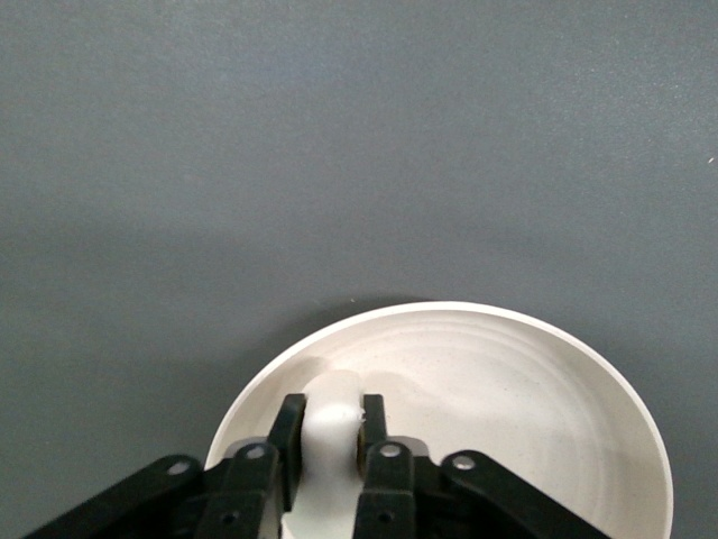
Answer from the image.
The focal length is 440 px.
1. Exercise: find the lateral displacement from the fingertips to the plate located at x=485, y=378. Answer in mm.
Right: 65 mm.
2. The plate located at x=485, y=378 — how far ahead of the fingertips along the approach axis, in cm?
About 3.1 cm.
